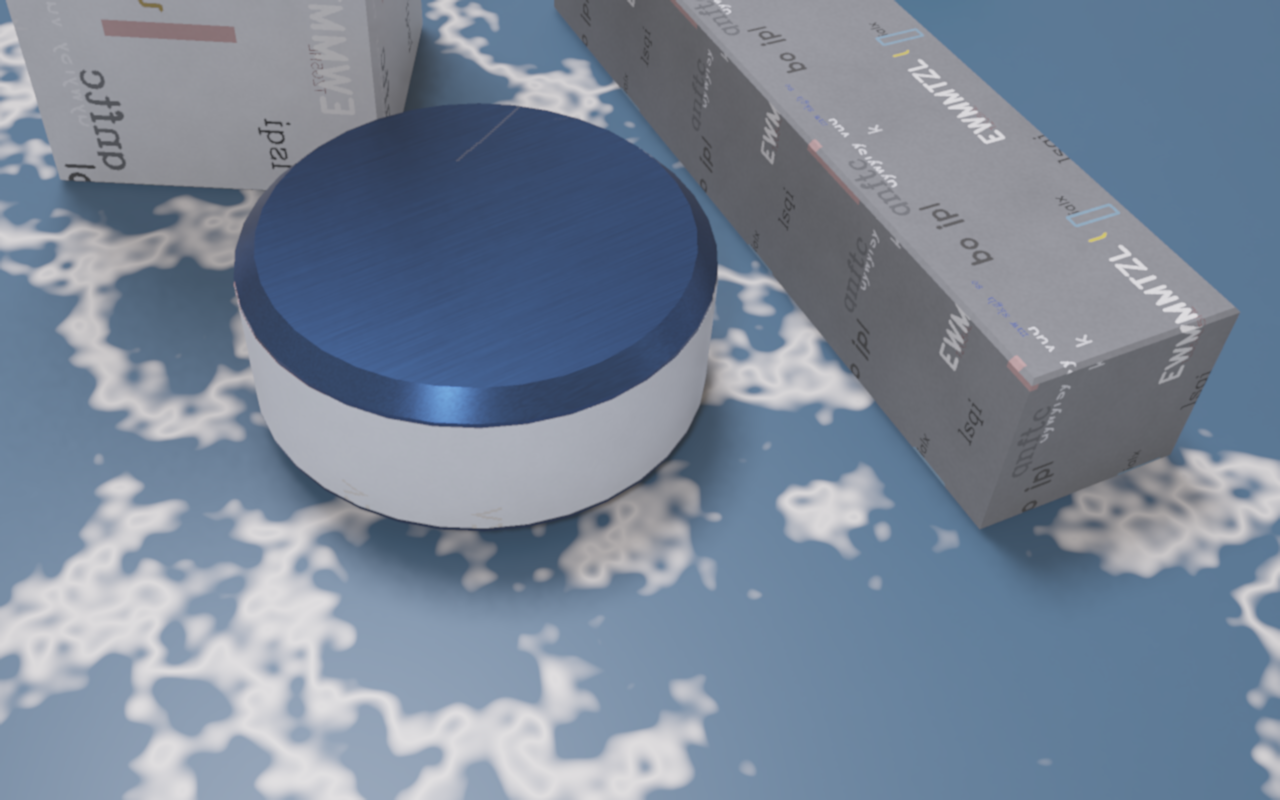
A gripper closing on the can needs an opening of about 79 mm.
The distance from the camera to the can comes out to 232 mm.
